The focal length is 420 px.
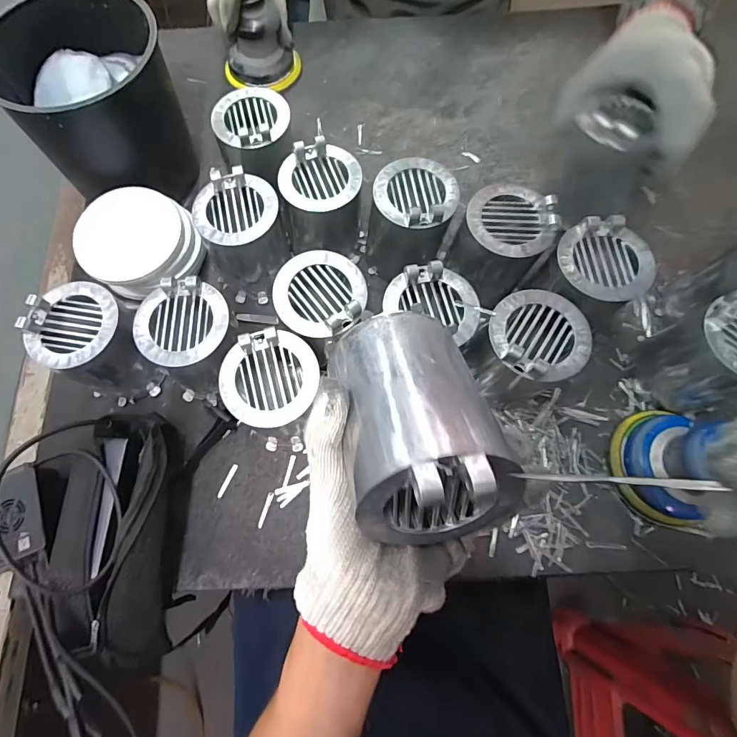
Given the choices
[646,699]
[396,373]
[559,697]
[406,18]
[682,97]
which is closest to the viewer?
[396,373]

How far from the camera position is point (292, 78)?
615 millimetres

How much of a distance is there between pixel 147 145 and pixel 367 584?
0.53 metres

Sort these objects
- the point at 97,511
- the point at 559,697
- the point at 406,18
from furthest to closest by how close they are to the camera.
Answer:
the point at 406,18 > the point at 559,697 > the point at 97,511

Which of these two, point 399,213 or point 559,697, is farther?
point 559,697

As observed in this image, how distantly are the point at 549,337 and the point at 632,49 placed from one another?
0.30m

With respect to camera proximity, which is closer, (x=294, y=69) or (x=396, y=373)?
(x=396, y=373)

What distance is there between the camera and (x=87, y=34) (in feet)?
1.44

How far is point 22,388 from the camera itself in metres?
0.45

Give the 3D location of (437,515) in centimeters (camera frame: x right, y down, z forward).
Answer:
(3.6, 8.2, 24.1)

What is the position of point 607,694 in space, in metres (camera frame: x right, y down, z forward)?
(0.455, 0.633, 0.880)

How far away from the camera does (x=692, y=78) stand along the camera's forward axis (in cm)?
41.1

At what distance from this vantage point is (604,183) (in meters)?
0.49

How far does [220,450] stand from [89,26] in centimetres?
50.5

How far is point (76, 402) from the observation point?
45.4 centimetres

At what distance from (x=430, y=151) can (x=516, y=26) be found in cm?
31.1

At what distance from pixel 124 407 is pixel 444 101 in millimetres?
616

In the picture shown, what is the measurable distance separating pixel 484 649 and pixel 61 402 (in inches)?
21.54

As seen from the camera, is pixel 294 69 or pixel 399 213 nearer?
pixel 399 213

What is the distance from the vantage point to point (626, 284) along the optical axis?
41.3cm

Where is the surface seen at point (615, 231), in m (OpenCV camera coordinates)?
(0.237, -0.134, 0.432)

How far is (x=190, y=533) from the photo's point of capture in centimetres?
41.5

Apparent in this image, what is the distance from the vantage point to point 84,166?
17.47 inches
